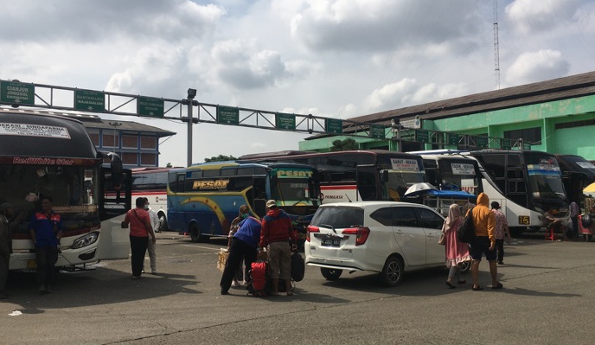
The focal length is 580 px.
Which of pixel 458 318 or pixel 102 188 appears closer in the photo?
pixel 458 318

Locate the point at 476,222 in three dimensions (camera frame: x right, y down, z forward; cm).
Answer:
(342, 96, 1115)

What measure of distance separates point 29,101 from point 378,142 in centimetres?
4092

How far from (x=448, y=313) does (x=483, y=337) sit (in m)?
1.62

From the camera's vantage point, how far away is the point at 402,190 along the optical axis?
22.1 m

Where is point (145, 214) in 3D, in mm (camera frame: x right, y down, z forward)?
(-3463, 947, 13244)

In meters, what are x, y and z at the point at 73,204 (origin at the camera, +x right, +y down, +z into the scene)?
(-4.66, 0.67, 12.09)

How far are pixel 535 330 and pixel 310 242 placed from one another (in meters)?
5.44

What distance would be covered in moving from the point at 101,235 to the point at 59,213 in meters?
1.60

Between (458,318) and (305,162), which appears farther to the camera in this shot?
(305,162)

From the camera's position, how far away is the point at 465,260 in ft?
37.6

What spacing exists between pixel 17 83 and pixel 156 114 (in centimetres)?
672

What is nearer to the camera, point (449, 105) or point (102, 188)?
point (102, 188)

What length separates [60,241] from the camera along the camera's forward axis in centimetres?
1156

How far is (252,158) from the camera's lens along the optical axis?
30562 mm

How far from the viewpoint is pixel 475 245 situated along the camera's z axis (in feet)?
36.4

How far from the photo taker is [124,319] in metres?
8.89

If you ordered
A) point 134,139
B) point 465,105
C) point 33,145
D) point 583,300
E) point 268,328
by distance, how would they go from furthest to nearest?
1. point 134,139
2. point 465,105
3. point 33,145
4. point 583,300
5. point 268,328

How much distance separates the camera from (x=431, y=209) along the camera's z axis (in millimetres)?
13280

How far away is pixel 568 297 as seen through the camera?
401 inches

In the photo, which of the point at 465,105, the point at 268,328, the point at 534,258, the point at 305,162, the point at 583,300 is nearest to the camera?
the point at 268,328

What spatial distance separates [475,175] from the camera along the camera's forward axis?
25.4m

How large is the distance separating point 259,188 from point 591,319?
43.6ft
